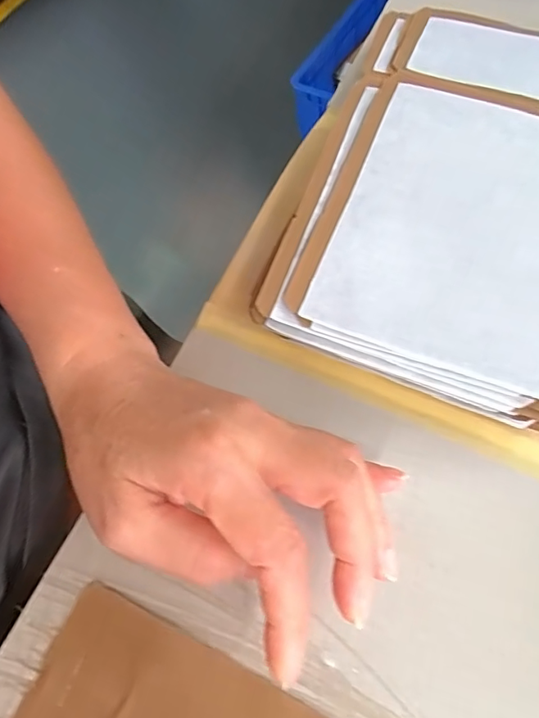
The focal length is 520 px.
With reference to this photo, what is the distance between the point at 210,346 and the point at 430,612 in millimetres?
162

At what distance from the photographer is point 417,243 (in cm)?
25.3

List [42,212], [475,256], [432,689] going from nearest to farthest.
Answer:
1. [432,689]
2. [475,256]
3. [42,212]

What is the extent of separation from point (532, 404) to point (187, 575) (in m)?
0.16

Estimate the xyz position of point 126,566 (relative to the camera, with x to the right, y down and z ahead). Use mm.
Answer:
(-62, 89, 250)

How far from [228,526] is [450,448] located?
0.12 m

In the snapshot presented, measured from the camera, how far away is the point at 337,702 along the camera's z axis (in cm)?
22.4

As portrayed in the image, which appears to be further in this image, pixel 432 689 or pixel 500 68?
pixel 500 68

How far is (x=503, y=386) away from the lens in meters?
0.22

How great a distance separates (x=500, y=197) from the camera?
25.5cm

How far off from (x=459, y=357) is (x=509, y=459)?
5.9 centimetres

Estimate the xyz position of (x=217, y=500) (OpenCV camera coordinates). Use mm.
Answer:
(-17, 46, 187)

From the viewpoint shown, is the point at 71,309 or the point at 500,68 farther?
the point at 500,68

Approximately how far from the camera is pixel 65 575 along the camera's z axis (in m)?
0.25

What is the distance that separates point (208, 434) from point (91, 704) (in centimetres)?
12.6

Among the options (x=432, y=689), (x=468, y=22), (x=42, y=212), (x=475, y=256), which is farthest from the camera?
(x=468, y=22)

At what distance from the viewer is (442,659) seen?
225 mm

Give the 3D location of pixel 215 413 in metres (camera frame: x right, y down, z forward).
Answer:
(-0.020, 0.018, 0.204)

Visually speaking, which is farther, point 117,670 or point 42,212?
point 42,212

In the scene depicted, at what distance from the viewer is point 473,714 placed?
0.22 metres

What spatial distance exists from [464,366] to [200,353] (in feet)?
0.44

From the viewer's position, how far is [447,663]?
22.4 cm

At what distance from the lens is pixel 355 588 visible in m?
0.20
